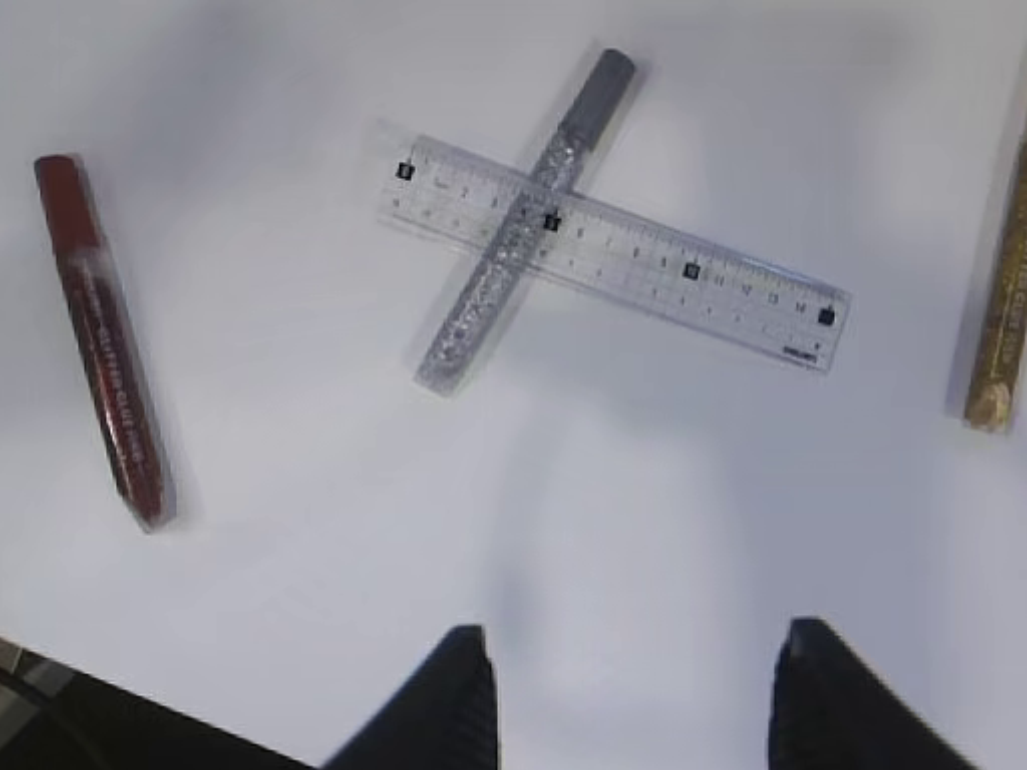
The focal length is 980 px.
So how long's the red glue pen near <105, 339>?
5.1 inches
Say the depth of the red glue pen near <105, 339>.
13.0 inches
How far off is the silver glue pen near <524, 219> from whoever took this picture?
13.3 inches
